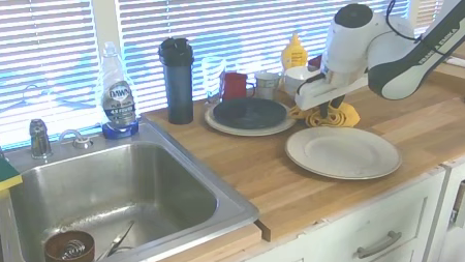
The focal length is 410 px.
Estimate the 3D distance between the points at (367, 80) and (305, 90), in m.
0.17
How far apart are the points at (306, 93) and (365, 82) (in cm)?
16.9
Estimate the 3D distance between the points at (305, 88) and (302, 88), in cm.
0.9
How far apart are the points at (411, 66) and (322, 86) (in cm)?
22.0
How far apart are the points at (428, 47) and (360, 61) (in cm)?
17.1
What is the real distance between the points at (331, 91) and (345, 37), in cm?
18.6
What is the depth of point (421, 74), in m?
0.75
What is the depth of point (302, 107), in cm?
96.9
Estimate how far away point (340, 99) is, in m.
1.03
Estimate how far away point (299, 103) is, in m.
0.97
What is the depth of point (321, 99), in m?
0.98
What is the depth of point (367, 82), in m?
0.99
